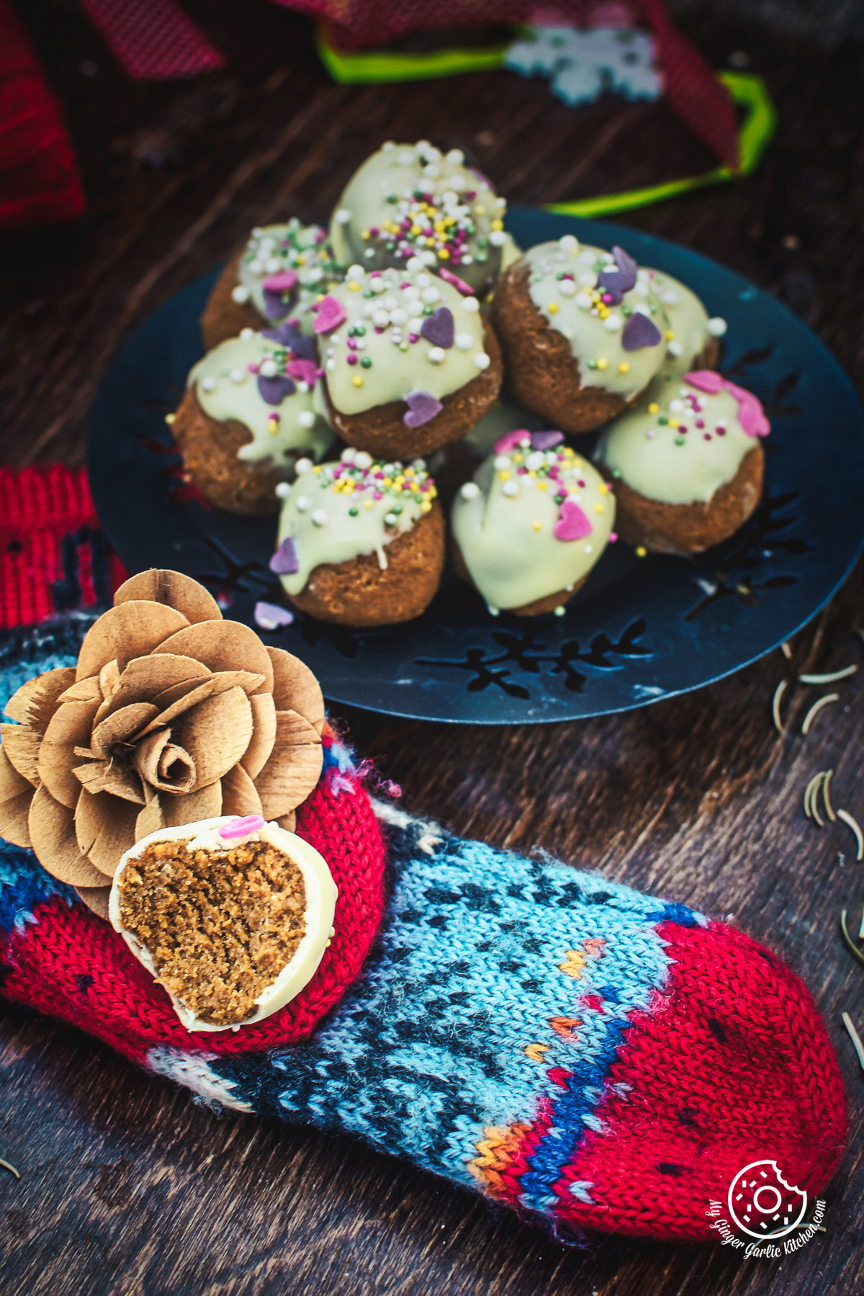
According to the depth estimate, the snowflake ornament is 45 cm from the camera.
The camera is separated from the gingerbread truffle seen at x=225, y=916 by 25 cm.
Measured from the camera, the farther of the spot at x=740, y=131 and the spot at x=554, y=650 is the spot at x=740, y=131.
